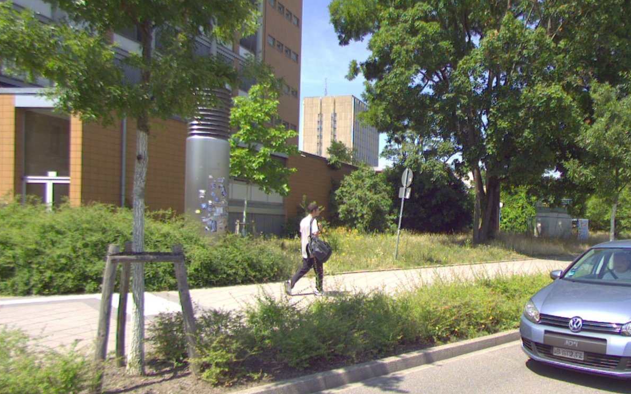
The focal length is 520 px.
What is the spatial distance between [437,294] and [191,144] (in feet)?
22.2

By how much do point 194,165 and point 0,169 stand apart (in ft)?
32.0

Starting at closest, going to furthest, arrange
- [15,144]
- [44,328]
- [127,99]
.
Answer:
[127,99] → [44,328] → [15,144]

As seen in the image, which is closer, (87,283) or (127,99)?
(127,99)

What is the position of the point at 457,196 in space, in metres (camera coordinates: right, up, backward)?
(9.56, 0.03, -34.35)

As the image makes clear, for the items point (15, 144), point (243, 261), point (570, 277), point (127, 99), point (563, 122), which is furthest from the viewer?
point (563, 122)

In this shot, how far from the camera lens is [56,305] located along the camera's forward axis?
8242mm

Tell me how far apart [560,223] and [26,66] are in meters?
38.5

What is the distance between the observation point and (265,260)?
11.8m

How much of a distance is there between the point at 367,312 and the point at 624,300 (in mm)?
3037

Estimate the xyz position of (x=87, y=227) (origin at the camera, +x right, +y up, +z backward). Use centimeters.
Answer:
(-418, -56, -1024)

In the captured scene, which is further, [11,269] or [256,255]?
[256,255]

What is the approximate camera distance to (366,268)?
14.2m

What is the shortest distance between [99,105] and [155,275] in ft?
20.5

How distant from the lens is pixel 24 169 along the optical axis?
18.4 metres

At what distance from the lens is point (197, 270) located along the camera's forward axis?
10.8m

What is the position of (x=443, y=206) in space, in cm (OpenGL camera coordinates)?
(884, -62, -3514)

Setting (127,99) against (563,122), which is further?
(563,122)

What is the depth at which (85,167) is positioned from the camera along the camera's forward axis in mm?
17299

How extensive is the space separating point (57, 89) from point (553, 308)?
500cm

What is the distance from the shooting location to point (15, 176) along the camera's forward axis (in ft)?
59.2

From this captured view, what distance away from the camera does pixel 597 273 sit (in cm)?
685

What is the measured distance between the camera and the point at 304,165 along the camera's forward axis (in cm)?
2942
